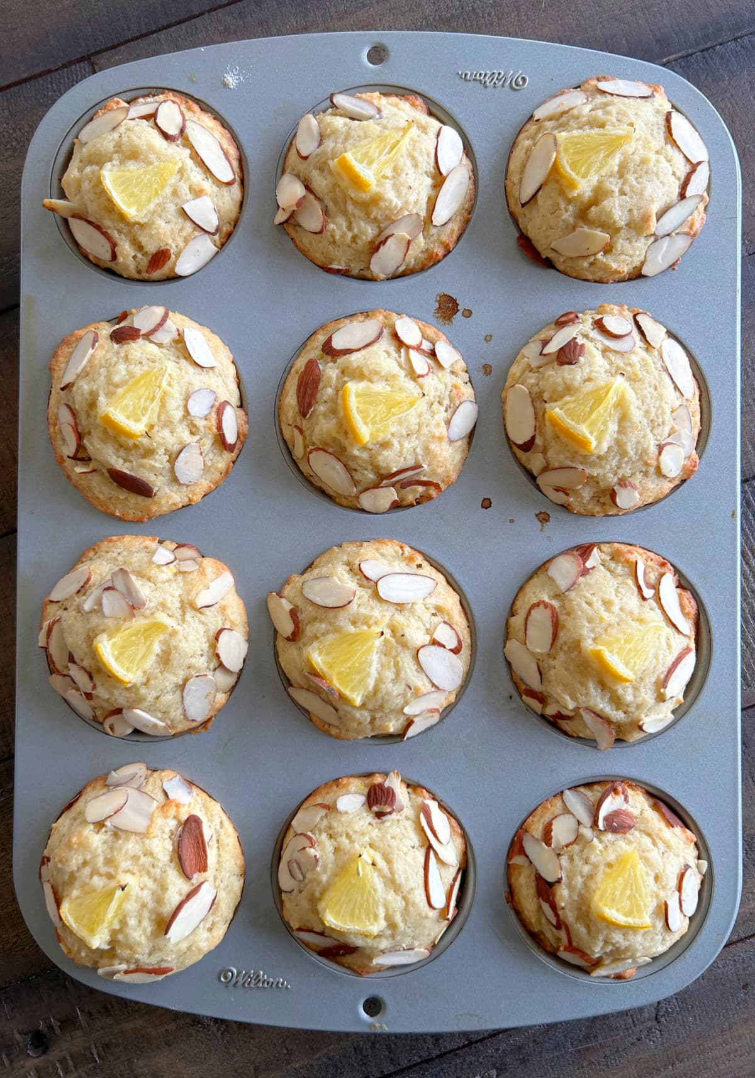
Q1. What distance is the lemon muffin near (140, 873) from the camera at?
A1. 397 mm

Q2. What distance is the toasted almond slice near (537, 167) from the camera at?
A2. 415 mm

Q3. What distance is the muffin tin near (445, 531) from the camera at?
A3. 426 mm

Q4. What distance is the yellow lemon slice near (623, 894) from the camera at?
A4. 398 mm

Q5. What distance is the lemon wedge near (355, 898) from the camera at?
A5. 396 mm

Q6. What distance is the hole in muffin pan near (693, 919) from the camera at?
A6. 423 mm

